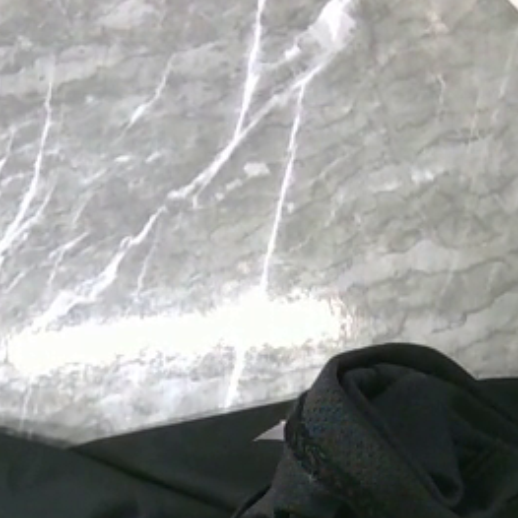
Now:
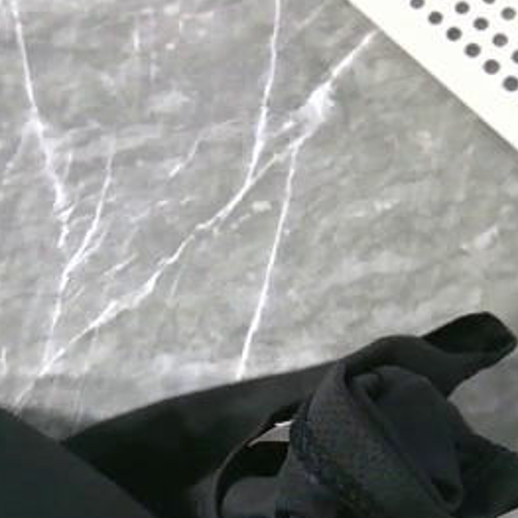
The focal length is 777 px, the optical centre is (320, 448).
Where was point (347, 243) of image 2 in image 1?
[373, 226]
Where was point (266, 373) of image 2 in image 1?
[266, 397]
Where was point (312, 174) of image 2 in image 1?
[325, 126]
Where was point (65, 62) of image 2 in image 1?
out of view
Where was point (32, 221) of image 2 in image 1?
out of view
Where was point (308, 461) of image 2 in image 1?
moved
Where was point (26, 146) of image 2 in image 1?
out of view
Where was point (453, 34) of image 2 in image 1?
out of view
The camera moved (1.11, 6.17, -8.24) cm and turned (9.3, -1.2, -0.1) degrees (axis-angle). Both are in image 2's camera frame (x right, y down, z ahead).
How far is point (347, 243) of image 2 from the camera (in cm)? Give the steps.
Same point in image 1: (373, 226)
Lens distortion: small
Corrected for the turn = (373, 226) rotated by (-9.3, 1.2, 0.1) degrees = (388, 357)
Disparity in y = 357 − 243 = 114 px
Pixels from centre = 357 − 448 = -91 px
Depth = (focal length × move down − pixels from centre × move ahead) / disparity = (777 × 6.17 − (-91) × (-8.24)) / 114 = (4794.09 − 749.84) / 114 = 4044.25 / 114 = 35.5 cm
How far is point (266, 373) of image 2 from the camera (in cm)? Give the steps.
Same point in image 1: (266, 397)
Lens distortion: small
Corrected for the turn = (266, 397) rotated by (-9.3, 1.2, 0.1) degrees = (282, 523)
Disparity in y = 523 − 373 = 150 px
Pixels from centre = 523 − 448 = 75 px
Depth = (focal length × move down − pixels from centre × move ahead) / disparity = (777 × 6.17 − 75 × (-8.24)) / 150 = (4794.09 − (-618)) / 150 = 5412.09 / 150 = 36.1 cm
